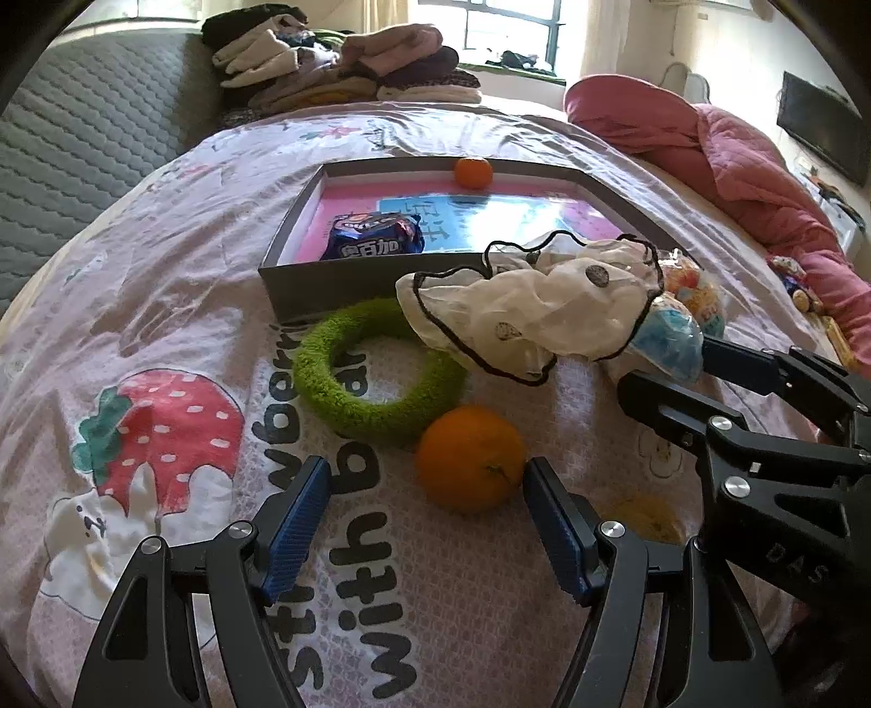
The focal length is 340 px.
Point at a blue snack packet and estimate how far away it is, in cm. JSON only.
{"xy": [355, 235], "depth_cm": 17.8}
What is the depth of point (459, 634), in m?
0.087
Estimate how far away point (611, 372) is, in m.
0.127
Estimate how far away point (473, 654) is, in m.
0.082
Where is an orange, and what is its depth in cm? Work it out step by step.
Pixel: (470, 458)
Edge pixels: (419, 445), (523, 473)
Apparent span = sqrt((523 - 419)^2 + (473 - 445)^2) = 108 px
Actual span ≈ 3.6 cm
Depth = focal length * actual span / apparent span = 340 * 3.6 / 108 = 11.3 cm
